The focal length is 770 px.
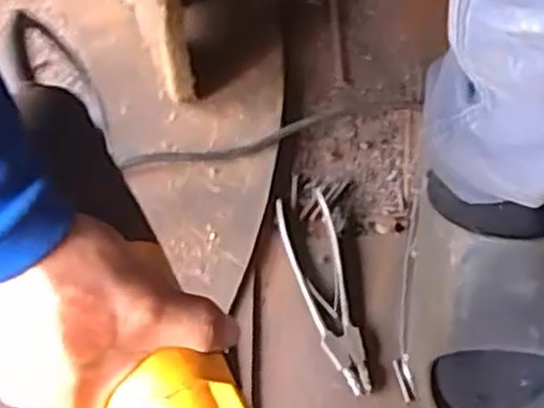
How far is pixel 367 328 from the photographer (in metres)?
0.551

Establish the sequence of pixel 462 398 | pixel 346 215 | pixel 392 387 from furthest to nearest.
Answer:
pixel 346 215 > pixel 392 387 > pixel 462 398

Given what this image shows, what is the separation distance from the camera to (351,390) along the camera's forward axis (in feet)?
1.721

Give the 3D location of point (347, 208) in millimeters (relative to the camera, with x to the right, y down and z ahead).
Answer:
(62, 5, 615)

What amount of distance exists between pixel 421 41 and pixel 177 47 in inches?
9.26

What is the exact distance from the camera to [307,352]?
546 millimetres

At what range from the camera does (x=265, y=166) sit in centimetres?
61.2

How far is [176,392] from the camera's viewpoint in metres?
0.330

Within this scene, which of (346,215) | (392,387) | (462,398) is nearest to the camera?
(462,398)

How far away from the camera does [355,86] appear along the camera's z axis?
2.242 ft

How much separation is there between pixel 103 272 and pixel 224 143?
0.308 metres

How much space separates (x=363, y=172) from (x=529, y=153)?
0.266 meters

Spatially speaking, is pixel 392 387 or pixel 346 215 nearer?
pixel 392 387

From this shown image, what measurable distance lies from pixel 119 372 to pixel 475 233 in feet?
0.841

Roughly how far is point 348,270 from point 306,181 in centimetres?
9.0

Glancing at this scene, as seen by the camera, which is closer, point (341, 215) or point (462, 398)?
point (462, 398)

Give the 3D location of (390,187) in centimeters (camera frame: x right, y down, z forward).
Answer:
(9.8, -1.2, 62.4)

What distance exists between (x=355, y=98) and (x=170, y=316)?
1.264 ft

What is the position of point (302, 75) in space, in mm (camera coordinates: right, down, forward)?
(29, -110, 679)

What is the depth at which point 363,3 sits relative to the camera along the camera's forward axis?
0.721 metres

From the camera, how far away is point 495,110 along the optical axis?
0.382 metres

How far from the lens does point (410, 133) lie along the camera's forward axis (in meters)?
0.648
